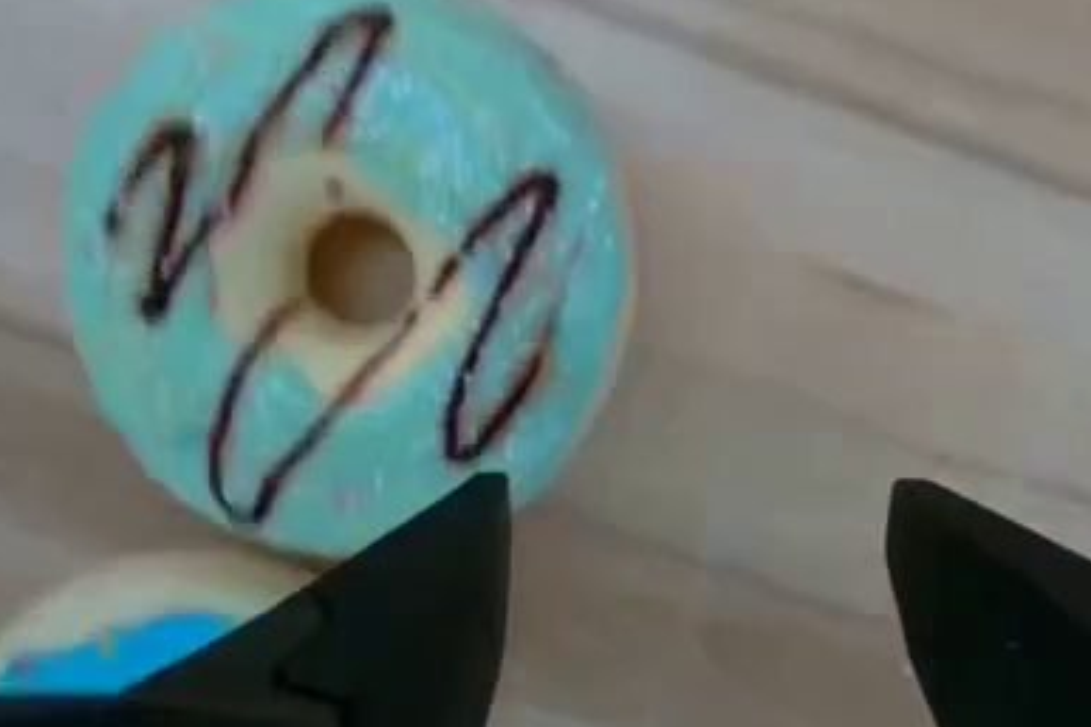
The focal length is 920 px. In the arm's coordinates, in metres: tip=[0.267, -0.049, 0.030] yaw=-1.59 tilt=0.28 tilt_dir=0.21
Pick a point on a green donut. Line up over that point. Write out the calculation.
Green donut: at (470, 171)
Where the gripper would land: (698, 441)
Error right in the image ≈ -0.032 m
Error up in the image ≈ 0.042 m
Image right, in the arm's axes = (cos(yaw), sin(yaw)) = (cos(-1.59), sin(-1.59)) = (-0.019, -1.000)
Image up, in the arm's axes = (-sin(yaw), cos(yaw)) = (1.000, -0.019)
Move = error right × image right + error up × image up = -0.032 × (-0.019, -1.000) + 0.042 × (1.000, -0.019) = (0.043, 0.031) m
Goal = tip + move = (0.267, -0.049) + (0.043, 0.031) = (0.310, -0.018) m
Distance to move = √(0.043² + 0.031²) = 0.053 m
Already lined up (within 0.02 m)? 0.053 ≥ 0.02, so no
